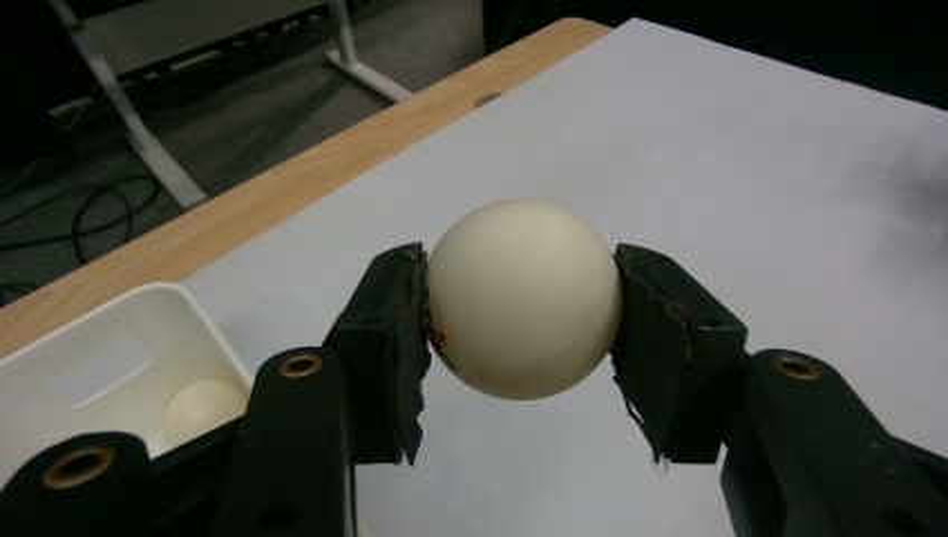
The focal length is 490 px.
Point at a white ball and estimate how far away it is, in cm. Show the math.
Location: (524, 289)
Edges: (524, 200), (524, 399)
Apparent size = 399 - 200 = 199 px
Actual size: about 4.0 cm
Depth = focal length * actual size / apparent size = 490 * 4.0 / 199 = 9.8 cm
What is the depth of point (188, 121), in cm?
162.1
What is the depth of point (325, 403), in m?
0.06
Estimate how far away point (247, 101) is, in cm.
168.7
